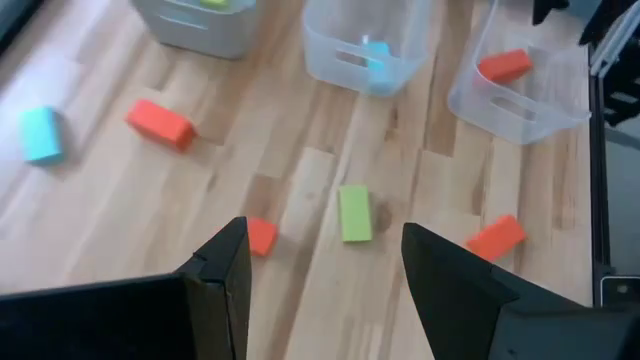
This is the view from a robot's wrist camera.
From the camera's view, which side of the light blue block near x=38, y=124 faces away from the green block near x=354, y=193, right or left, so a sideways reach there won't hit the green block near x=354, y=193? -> left
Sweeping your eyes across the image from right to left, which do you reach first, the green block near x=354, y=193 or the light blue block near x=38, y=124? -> the green block
